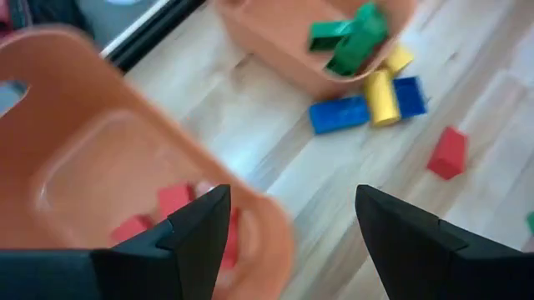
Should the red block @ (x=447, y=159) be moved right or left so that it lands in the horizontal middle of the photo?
left
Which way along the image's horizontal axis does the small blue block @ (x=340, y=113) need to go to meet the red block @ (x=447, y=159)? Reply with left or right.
right
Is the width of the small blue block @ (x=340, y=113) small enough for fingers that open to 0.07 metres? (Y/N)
Y
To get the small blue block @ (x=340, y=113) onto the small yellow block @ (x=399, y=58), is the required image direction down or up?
up
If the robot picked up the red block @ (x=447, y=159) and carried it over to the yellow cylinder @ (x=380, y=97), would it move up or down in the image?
up
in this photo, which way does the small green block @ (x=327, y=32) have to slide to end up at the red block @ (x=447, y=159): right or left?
right
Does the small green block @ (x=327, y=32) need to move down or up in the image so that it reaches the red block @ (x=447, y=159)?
down
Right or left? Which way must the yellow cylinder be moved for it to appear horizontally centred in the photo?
left
